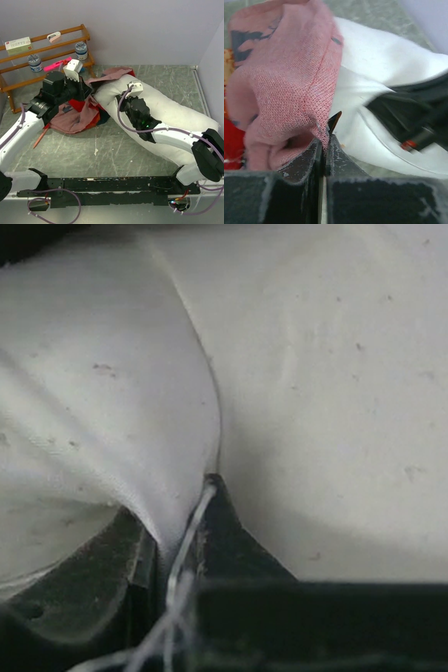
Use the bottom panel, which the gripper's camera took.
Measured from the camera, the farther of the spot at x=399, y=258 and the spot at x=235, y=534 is the spot at x=399, y=258.
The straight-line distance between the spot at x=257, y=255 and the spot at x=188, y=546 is 8.2 centimetres.
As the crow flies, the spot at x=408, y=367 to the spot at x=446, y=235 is 4.1 centimetres.
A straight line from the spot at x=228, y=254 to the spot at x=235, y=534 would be 7.7 centimetres long.
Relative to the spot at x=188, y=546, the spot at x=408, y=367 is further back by 4.7 centimetres.
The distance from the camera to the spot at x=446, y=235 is 16.4 centimetres.
